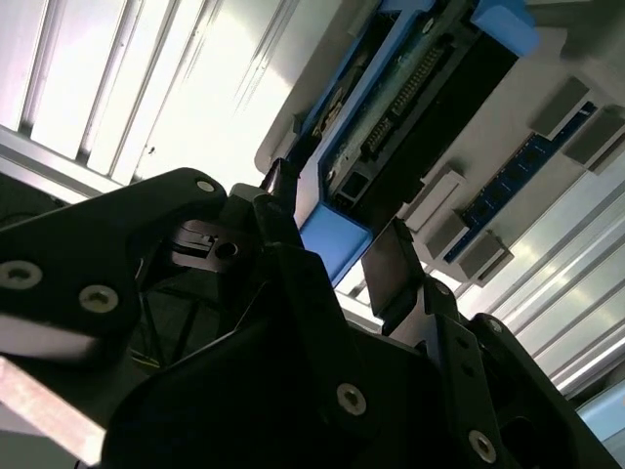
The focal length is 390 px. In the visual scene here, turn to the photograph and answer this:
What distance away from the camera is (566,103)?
9.50 inches

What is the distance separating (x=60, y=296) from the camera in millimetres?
59

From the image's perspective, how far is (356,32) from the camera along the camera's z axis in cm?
22.9

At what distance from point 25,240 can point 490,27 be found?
0.110m

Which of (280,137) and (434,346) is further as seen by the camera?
(280,137)

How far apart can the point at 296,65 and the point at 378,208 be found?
16.3 centimetres

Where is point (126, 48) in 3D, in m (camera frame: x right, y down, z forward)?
(-0.117, -0.117, 0.243)

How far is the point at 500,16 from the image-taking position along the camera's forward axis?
0.300 ft

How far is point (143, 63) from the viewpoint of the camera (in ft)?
0.814

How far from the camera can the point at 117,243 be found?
0.240 feet

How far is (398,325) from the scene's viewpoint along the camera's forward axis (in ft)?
0.389

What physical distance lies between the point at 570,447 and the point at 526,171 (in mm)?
214

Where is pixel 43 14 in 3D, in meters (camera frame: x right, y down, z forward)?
(-0.162, -0.132, 0.232)

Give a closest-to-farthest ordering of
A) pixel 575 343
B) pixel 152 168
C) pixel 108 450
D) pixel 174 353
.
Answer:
pixel 108 450 → pixel 152 168 → pixel 575 343 → pixel 174 353

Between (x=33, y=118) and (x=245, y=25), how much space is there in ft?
0.529

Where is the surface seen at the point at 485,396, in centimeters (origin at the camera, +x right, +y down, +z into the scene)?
(3.6, 3.4, 8.0)

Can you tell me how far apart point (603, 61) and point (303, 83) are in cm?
17.2

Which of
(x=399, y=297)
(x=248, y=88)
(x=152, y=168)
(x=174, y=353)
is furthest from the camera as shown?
(x=174, y=353)

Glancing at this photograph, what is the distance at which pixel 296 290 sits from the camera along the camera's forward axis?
8.1 centimetres

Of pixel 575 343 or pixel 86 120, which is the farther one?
pixel 575 343

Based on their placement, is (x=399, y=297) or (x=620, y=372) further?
(x=620, y=372)

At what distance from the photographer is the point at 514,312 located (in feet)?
1.166

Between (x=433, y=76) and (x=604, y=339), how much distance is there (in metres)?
0.395
